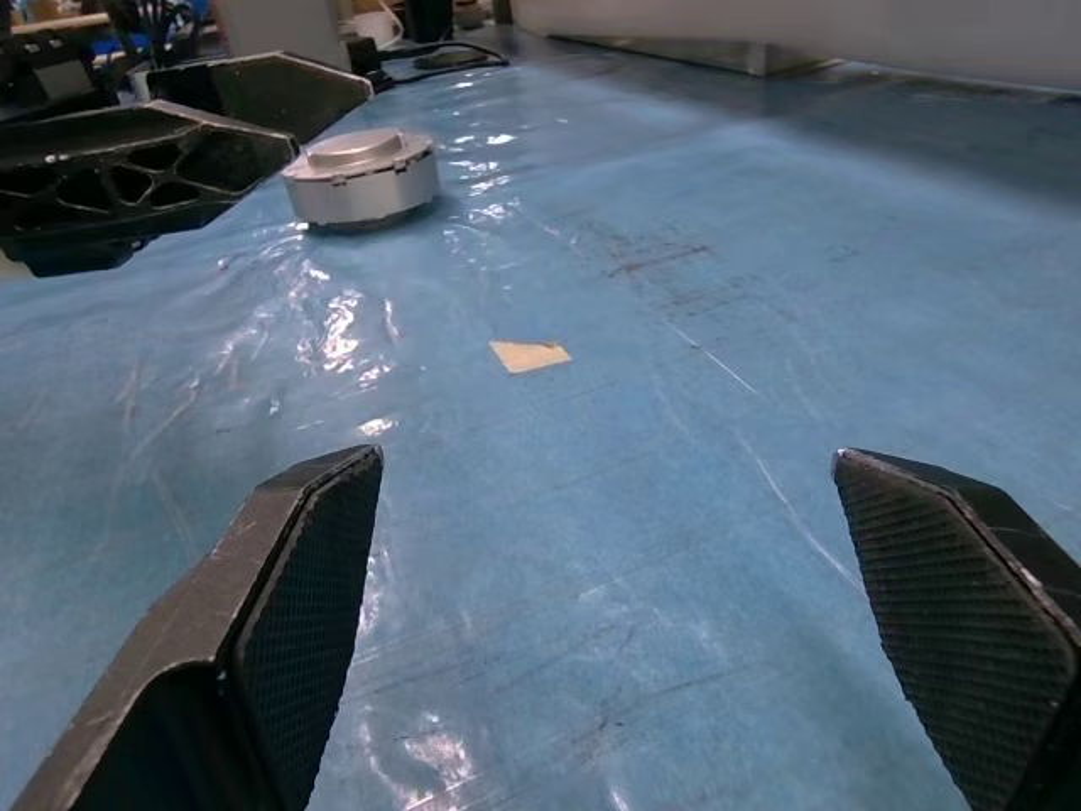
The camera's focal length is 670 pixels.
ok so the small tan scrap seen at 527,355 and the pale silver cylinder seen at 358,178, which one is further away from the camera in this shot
the pale silver cylinder
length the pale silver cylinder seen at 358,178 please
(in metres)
0.084m
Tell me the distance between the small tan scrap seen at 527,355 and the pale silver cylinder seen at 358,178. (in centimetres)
17.6cm
